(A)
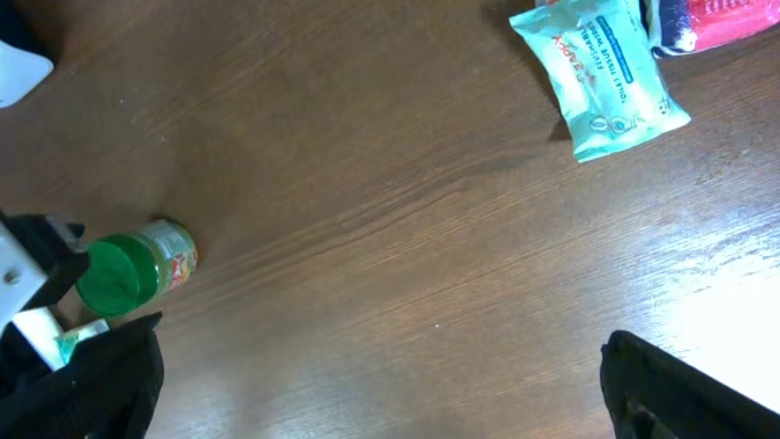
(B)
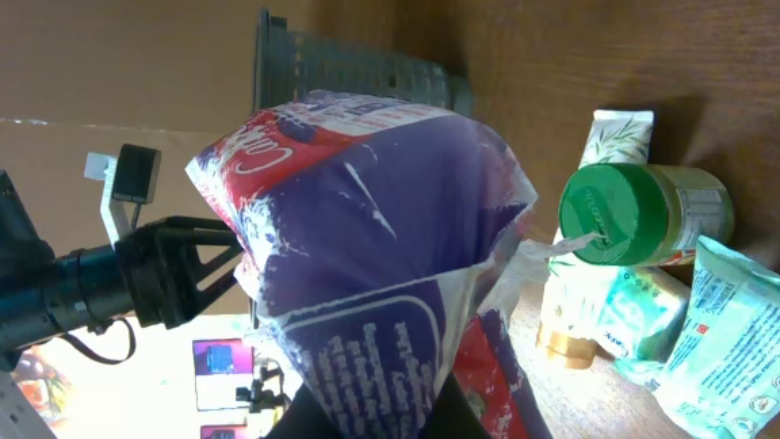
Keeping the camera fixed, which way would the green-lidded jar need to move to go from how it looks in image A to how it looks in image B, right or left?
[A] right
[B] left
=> [A] right
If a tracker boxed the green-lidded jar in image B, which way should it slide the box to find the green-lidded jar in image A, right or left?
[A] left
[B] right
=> [A] left
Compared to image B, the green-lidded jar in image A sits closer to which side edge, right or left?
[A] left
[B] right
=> [A] left
